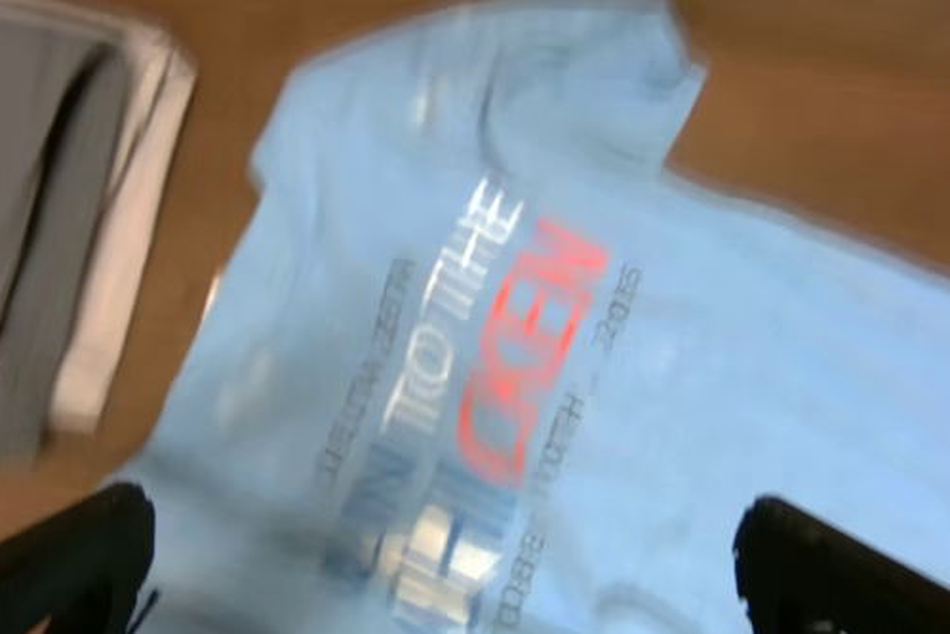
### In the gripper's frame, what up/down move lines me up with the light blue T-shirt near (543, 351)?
down 13.5 cm

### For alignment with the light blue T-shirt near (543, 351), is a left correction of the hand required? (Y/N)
N

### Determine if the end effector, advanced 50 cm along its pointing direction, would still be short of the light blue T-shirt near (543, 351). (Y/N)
N

